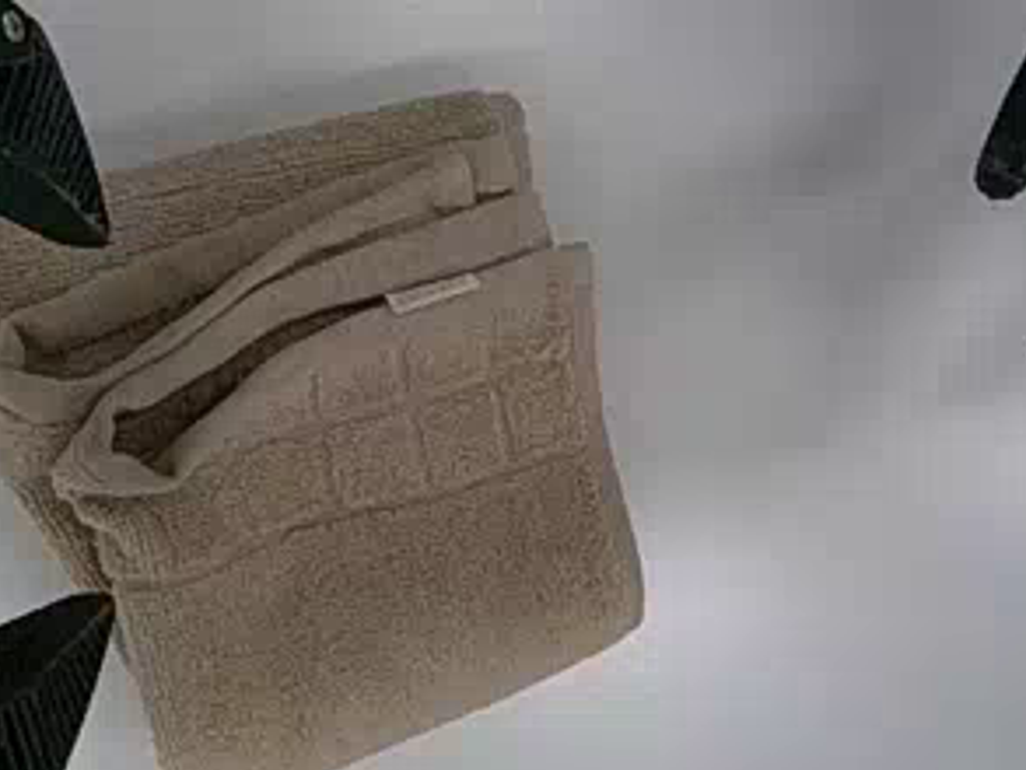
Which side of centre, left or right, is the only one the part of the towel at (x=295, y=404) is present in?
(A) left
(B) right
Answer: (A) left
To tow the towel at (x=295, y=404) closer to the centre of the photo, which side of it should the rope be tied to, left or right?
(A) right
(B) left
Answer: (A) right
